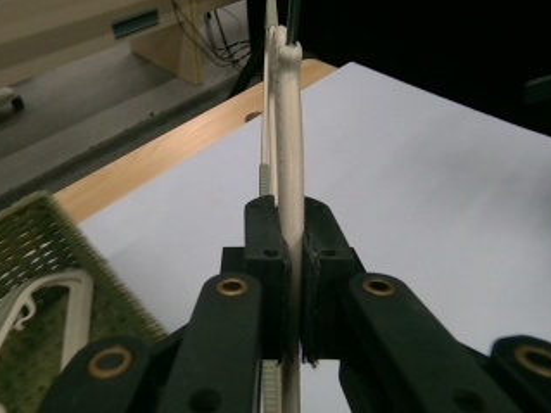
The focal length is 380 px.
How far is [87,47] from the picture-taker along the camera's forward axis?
1340mm

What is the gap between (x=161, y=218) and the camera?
1.496 ft

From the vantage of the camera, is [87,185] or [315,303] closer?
[315,303]

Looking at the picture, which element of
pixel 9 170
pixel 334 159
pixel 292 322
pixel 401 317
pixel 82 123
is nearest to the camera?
pixel 401 317

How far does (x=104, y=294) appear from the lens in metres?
0.365

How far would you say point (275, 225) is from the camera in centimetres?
8.8

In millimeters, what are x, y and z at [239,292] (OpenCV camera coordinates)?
(-7, 16, 68)

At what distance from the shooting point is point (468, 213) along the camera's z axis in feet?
1.604

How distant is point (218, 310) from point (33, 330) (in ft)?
1.215

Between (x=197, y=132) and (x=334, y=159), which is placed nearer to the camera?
(x=334, y=159)

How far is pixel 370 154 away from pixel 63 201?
1.439 feet

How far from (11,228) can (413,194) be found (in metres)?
0.457

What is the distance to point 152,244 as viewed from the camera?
42.8 centimetres

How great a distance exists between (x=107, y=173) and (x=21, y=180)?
106.0 centimetres

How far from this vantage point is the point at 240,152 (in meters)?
0.549

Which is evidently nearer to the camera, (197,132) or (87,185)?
(87,185)

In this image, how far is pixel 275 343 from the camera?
79 mm

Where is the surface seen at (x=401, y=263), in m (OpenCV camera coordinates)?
(0.139, 0.063, 0.430)

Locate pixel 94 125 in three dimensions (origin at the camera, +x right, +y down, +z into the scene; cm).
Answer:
(-79.3, -35.5, 157.4)

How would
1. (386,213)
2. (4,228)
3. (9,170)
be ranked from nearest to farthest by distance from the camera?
(4,228)
(386,213)
(9,170)

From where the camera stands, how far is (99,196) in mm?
502

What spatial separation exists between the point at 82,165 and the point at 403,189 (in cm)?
128.9

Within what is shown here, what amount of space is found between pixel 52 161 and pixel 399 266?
1426mm
